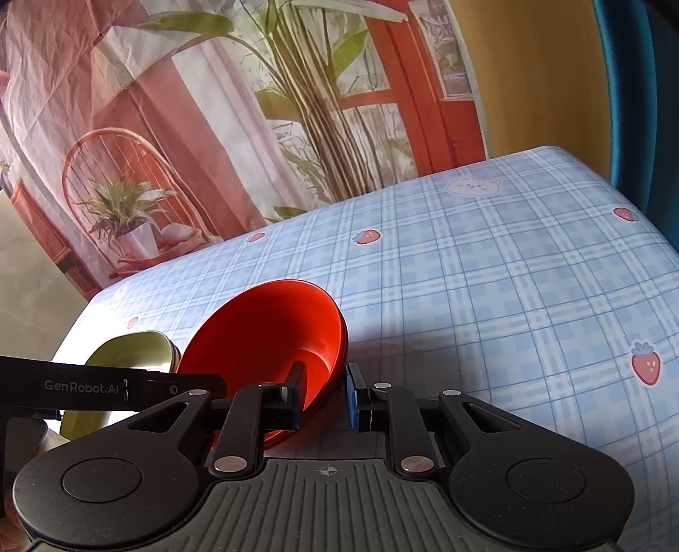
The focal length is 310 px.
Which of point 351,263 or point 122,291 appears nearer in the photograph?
point 351,263

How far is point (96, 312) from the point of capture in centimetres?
52.7

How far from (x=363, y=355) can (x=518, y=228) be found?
0.177 m

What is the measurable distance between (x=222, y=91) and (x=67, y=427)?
1.578 feet

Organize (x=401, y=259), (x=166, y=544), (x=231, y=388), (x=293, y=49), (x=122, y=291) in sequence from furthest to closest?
(x=122, y=291) → (x=293, y=49) → (x=401, y=259) → (x=231, y=388) → (x=166, y=544)

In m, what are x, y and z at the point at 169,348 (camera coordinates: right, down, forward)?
(-0.128, 0.043, 0.238)

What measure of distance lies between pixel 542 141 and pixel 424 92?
192mm

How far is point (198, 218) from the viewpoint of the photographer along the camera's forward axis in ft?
1.912

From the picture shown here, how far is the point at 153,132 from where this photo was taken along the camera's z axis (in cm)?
44.4

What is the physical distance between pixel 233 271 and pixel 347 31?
0.350 m

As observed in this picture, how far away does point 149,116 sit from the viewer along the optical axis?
1.382ft

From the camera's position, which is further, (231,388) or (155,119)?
(155,119)

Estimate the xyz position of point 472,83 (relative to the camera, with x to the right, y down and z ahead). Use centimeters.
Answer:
(19.3, -27.8, 31.1)

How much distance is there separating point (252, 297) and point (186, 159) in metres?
0.424

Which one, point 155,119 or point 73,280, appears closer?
point 155,119

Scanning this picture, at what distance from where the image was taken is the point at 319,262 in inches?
12.66

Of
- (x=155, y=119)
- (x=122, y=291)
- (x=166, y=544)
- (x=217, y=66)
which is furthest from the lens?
(x=122, y=291)

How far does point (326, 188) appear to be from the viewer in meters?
0.493

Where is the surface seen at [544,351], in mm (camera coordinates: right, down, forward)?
(135, 34, 158)

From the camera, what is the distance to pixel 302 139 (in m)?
0.430

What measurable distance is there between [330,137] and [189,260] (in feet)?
0.961

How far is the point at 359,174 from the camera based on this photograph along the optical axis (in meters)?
0.463

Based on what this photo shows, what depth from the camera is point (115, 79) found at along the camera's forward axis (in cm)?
36.0
